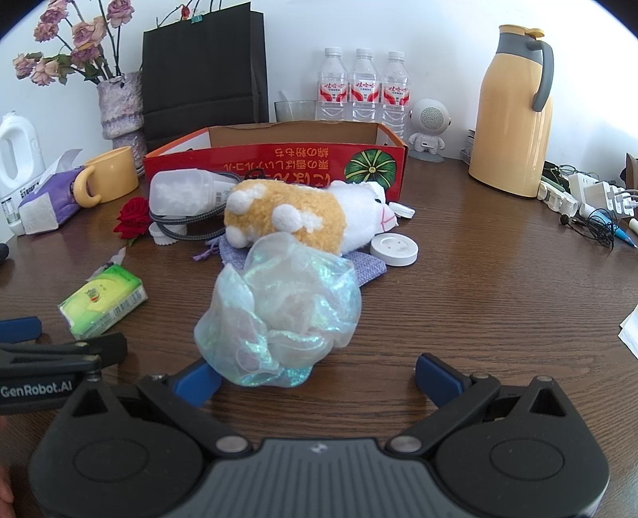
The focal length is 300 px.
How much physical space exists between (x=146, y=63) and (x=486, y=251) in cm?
69.8

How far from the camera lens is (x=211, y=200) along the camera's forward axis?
24.8 cm

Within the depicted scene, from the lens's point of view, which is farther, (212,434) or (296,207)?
(296,207)

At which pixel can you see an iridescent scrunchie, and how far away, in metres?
(279,319), 0.113 metres

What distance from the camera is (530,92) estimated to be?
0.302m

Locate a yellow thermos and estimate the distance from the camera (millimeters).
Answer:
(514,116), 343 millimeters

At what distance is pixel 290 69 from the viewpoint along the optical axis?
0.512 m

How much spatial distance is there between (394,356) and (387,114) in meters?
0.533

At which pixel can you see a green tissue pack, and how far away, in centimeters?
(101, 305), 16.9 centimeters

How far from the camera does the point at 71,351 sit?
107mm

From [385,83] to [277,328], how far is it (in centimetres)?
58.1

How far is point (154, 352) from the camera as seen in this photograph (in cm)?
16.6

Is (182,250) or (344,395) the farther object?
(182,250)

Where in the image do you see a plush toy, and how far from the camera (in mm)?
(295,215), 185 mm

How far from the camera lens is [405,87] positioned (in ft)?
1.556

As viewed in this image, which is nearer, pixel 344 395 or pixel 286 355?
pixel 286 355

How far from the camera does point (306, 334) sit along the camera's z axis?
0.114 m

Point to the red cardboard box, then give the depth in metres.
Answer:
(279, 163), 0.318 metres

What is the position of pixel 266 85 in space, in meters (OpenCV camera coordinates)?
(-0.115, -0.432, 0.521)

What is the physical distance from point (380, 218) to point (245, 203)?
11.9 centimetres

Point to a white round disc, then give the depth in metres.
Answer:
(393, 249), 0.240 metres

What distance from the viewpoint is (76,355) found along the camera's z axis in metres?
0.106

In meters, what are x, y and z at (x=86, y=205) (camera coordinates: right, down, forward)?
(-0.382, -0.134, 0.359)
